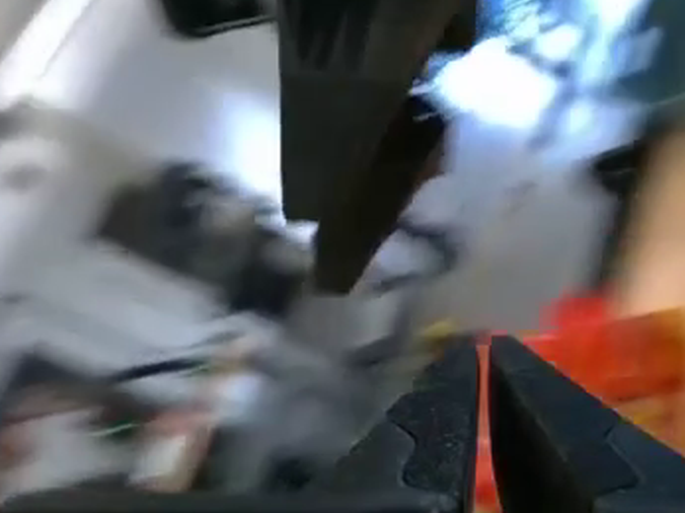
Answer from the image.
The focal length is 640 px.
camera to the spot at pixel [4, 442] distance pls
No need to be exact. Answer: 3.0m
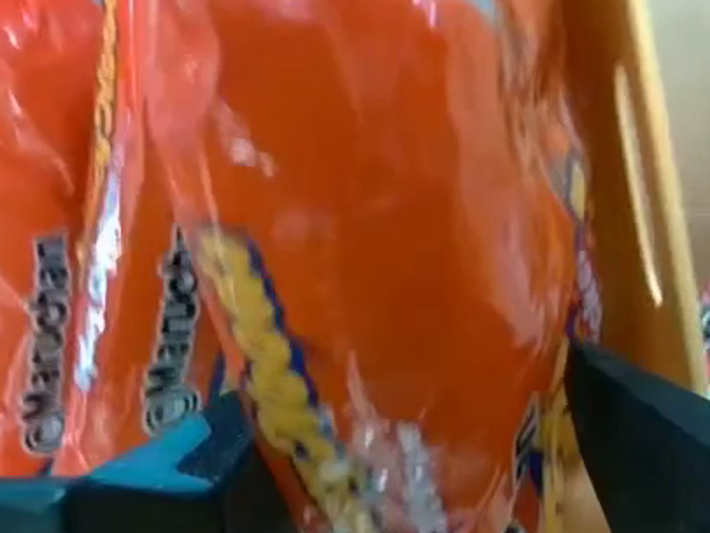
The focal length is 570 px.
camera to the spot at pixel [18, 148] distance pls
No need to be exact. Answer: 0.1m
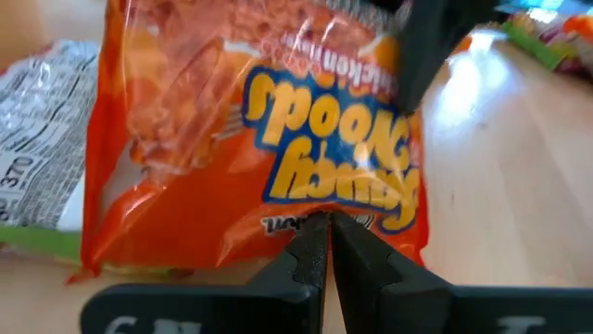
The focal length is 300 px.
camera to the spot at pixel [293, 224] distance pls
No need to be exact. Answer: 0.1m
